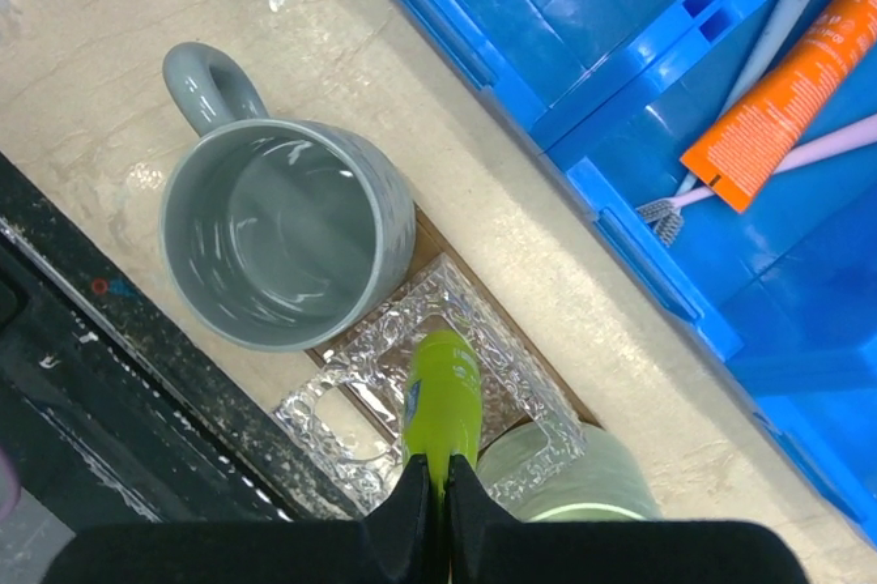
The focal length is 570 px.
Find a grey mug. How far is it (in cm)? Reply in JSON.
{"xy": [271, 235], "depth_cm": 29.4}
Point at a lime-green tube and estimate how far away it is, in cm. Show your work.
Location: (441, 393)
Edges: (406, 411), (482, 420)
Size in pixels = √((482 − 406)² + (420 − 411)²) = 77 px
Physical size ≈ 2.4 cm
Distance from the camera = focal length × physical size ÷ size in pixels = 570 × 2.4 ÷ 77 = 17.8 cm
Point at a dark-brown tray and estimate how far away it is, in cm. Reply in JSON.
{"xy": [429, 235], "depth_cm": 30.7}
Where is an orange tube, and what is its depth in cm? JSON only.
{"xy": [787, 99], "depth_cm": 28.8}
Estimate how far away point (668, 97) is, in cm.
31.2
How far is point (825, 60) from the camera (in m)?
0.280
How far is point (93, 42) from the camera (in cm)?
31.2
